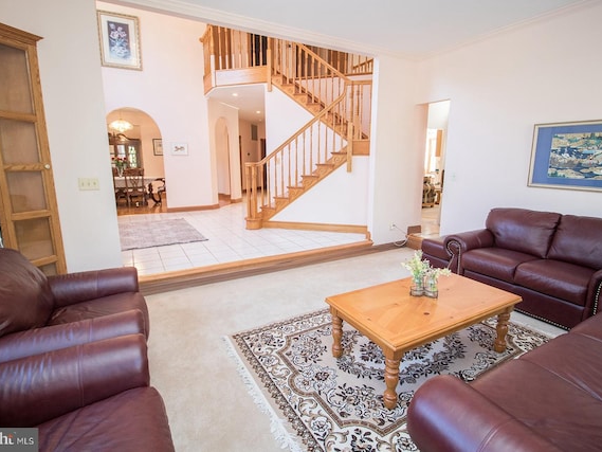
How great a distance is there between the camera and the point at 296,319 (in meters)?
2.87

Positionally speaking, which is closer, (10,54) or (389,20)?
(10,54)

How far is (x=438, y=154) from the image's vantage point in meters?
9.06

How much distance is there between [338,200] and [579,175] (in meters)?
3.42

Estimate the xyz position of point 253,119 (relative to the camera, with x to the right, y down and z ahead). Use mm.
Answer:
(-1755, -3958, 12029)

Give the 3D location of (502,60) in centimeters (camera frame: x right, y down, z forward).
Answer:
(240, -197, 385)

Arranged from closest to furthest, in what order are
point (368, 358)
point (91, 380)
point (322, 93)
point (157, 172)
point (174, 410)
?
point (91, 380)
point (174, 410)
point (368, 358)
point (322, 93)
point (157, 172)

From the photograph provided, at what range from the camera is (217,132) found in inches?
387

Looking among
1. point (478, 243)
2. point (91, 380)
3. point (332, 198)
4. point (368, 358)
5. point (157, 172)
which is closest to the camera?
point (91, 380)

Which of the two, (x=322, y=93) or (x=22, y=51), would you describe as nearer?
(x=22, y=51)

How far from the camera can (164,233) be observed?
5838mm

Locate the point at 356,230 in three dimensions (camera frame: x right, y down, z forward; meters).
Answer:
(1.00, 0.07, 5.90)

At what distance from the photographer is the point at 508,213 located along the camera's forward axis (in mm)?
3566

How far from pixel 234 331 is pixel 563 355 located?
2.15 m

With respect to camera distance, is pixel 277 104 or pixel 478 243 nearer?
pixel 478 243

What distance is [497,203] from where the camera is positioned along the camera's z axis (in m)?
4.06

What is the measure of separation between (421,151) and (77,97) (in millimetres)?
4545

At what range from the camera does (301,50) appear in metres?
7.12

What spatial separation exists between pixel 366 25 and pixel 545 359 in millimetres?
3664

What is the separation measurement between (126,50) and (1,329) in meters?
7.43

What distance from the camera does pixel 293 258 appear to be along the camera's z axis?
4.41 metres

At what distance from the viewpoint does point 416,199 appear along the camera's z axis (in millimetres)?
5343

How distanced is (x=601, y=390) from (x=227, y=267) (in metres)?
3.43
